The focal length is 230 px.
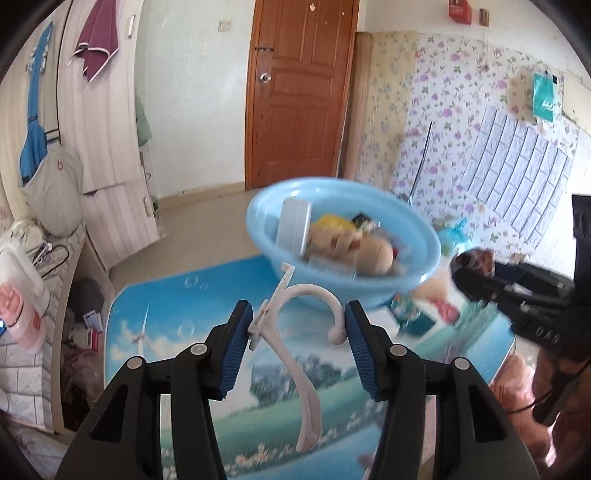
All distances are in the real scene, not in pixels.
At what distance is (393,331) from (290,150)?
5.713 feet

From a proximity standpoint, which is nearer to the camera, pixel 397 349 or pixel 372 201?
pixel 397 349

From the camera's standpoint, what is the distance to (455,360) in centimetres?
6.1

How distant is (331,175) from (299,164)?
39.6cm

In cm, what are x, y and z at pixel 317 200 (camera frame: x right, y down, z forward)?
(3.5, -8.0, 38.0)

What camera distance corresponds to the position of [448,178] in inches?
47.59

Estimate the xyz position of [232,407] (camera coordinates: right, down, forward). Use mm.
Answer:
(-62, 154, 173)

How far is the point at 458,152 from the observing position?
1080mm

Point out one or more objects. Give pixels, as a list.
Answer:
- white plastic hook (285,354)

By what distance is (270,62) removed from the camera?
1176 mm

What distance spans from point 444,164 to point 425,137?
240mm

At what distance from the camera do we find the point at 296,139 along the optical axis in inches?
66.02

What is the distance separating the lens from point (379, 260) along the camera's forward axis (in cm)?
21.5

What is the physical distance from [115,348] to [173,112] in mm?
1456

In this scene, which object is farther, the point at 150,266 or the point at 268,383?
the point at 150,266

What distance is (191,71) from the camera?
0.99 m

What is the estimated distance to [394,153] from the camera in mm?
1538
